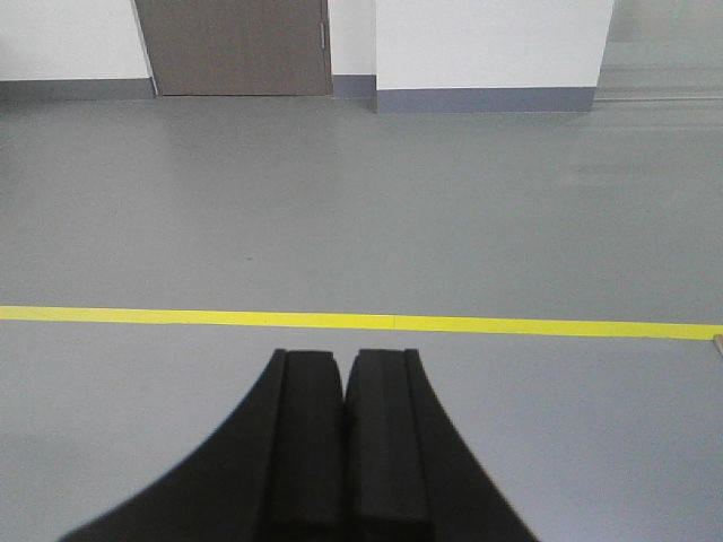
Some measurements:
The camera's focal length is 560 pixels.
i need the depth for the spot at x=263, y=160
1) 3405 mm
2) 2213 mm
2)
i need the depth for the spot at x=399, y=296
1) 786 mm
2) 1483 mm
2)
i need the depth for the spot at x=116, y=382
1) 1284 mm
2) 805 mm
1)
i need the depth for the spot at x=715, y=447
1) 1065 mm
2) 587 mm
1)
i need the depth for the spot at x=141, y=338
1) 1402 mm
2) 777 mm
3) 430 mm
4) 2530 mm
1)
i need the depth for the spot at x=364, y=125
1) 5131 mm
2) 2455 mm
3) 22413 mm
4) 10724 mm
2)
